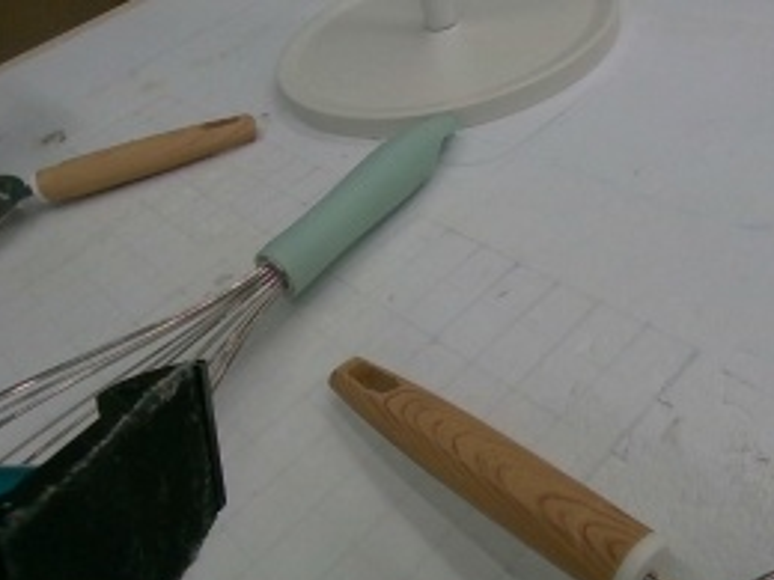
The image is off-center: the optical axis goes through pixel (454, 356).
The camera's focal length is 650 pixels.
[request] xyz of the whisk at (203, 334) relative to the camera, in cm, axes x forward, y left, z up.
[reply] 25.8, 10.1, 0.8
